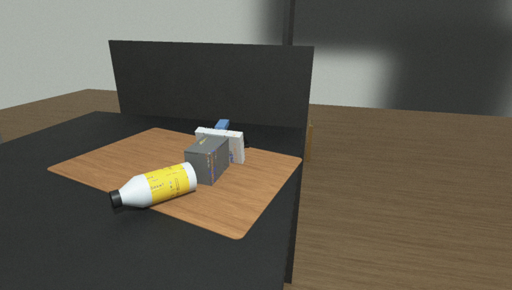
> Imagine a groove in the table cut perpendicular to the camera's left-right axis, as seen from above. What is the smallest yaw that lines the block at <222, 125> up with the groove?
5 deg.
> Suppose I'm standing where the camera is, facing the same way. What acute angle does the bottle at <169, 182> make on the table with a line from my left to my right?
38 deg.
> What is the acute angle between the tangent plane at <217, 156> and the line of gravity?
0 deg.
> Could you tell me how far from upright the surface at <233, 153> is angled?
14 deg.
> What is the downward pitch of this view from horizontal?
22 deg.
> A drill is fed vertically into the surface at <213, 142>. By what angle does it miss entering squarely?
0 deg.
